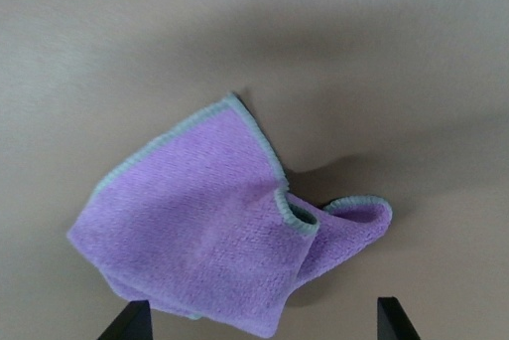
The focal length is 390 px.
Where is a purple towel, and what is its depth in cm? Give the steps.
Location: (194, 229)
Endpoints: (154, 140), (292, 292)
Size in pixels = √((292 - 154)² + (292 - 140)²) = 205 px
Physical size ≈ 11.6 cm
Distance = focal length × physical size / size in pixels = 390 × 11.6 / 205 = 22.1 cm
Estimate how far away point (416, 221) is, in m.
0.22
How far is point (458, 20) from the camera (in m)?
0.18
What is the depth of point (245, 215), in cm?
20.8
